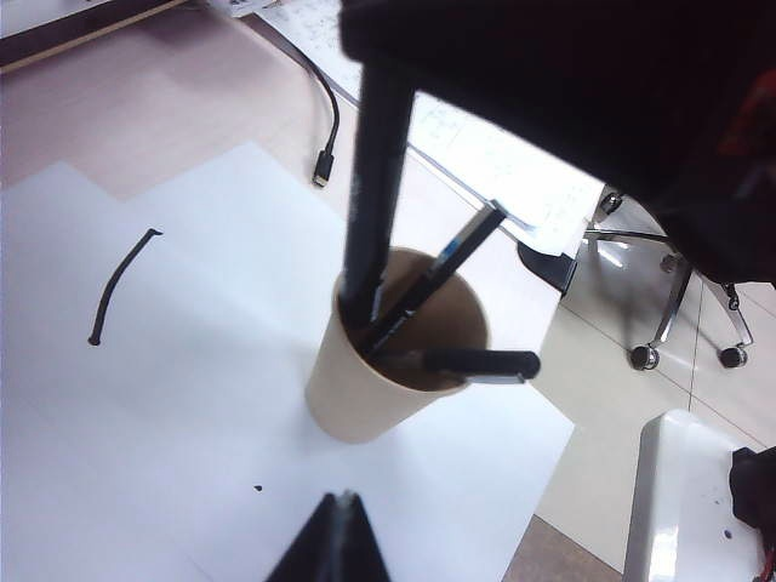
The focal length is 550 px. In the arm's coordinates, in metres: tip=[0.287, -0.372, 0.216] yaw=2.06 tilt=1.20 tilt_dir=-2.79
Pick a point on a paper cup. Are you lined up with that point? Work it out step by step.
Paper cup: pixel (357, 400)
Spot straight below the gripper: below the picture
Error right in the picture ~ 0.034 m
Error up in the picture ~ 0.086 m
Picture right, in the arm's axes = (cos(yaw), sin(yaw)) = (cos(2.06), sin(2.06)) = (-0.470, 0.883)
Picture up, in the arm's axes = (-sin(yaw), cos(yaw)) = (-0.883, -0.470)
Move = error right * picture right + error up * picture up = 0.034 * (-0.470, 0.883) + 0.086 * (-0.883, -0.470) = (-0.092, -0.010) m
Target = tip + move = (0.287, -0.372) + (-0.092, -0.010) = (0.195, -0.382) m
Length of the move = sqrt((-0.092)**2 + (-0.010)**2) = 0.093 m
Lined up (within 0.02 m)? 0.093 >= 0.02, so no
